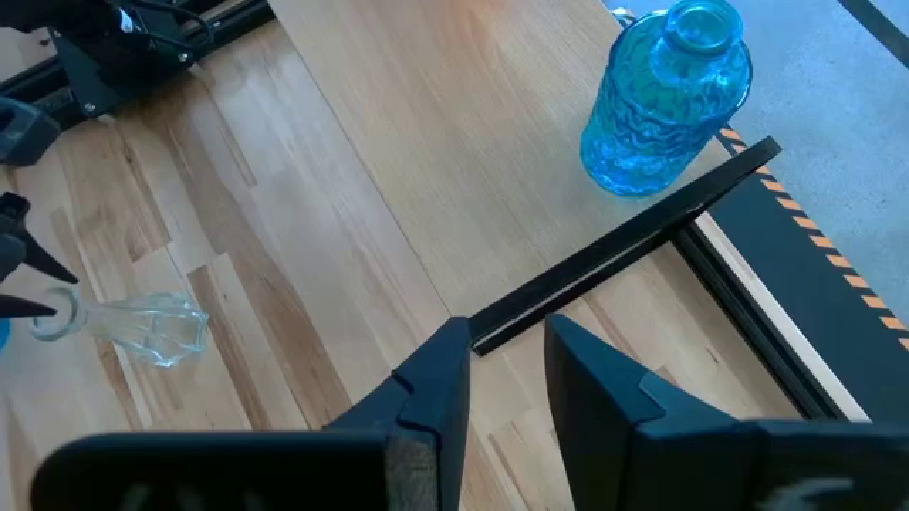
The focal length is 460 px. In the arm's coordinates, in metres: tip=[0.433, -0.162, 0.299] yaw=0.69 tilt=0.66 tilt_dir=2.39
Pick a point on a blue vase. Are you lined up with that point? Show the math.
Blue vase: pixel (668, 92)
Going straight down, the gripper lands at: (510, 379)
Gap right in the image ≈ 0.071 m
Gap up in the image ≈ 0.109 m
Image right, in the arm's axes = (cos(yaw), sin(yaw)) = (cos(0.69), sin(0.69)) = (0.771, 0.637)
Image up, in the arm's axes = (-sin(yaw), cos(yaw)) = (-0.637, 0.771)
Move = gap right · image right + gap up · image up = 0.071 · (0.771, 0.637) + 0.109 · (-0.637, 0.771) = (-0.015, 0.129) m
New position = tip + move = (0.433, -0.162) + (-0.015, 0.129) = (0.418, -0.033) m
Distance to move = √((-0.015)² + 0.129²) = 0.130 m
Lined up (within 0.02 m)? 0.130 ≥ 0.02, so no
